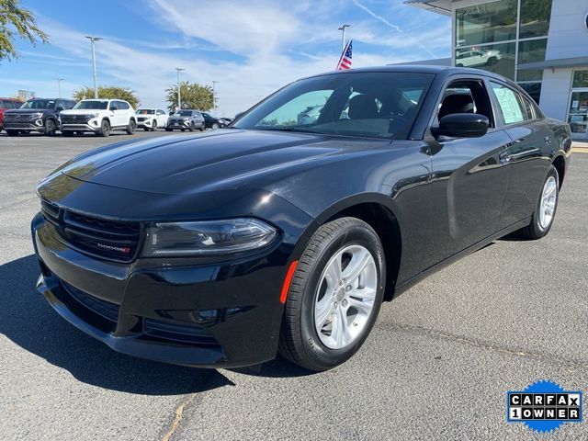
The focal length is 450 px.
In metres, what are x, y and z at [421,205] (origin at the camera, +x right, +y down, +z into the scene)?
(0.73, -0.09, 2.57)

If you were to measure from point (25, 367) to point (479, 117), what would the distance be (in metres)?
2.86

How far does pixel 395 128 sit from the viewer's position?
2799 millimetres

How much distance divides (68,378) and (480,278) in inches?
115

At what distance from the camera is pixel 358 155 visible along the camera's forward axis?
2.33 m

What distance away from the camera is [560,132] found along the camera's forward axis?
4.75 m

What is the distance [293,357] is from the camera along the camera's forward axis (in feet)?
6.82

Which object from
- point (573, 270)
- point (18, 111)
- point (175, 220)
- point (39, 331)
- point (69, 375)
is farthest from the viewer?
point (18, 111)

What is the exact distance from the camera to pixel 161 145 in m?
2.76

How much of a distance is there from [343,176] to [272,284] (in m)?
0.64

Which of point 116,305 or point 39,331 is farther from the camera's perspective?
point 39,331

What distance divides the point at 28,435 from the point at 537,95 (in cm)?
2365

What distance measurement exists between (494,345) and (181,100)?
7523cm

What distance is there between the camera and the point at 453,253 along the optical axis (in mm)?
3039

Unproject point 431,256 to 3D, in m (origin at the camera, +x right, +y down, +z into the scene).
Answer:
(0.85, 0.23, 2.79)

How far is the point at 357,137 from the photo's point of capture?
2775 mm

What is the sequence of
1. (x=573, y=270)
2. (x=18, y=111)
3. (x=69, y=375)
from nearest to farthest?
(x=69, y=375) → (x=573, y=270) → (x=18, y=111)

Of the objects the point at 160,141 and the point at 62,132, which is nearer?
the point at 160,141

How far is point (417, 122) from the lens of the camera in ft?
9.11

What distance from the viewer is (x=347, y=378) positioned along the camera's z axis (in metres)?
2.23

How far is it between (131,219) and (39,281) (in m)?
1.13

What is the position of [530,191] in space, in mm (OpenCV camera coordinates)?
(2105, -257, 3996)

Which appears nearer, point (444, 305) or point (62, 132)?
point (444, 305)
